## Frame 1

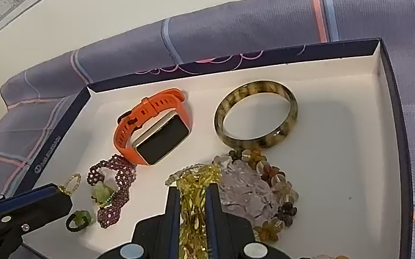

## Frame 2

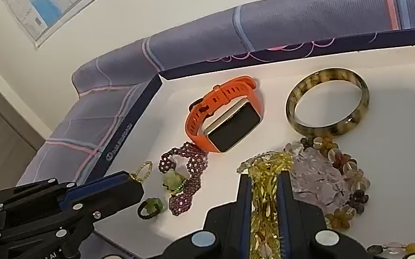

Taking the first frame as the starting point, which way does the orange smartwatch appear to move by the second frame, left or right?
Right.
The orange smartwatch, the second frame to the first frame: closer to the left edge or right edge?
Left edge.
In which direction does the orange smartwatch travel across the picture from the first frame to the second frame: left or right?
Right.
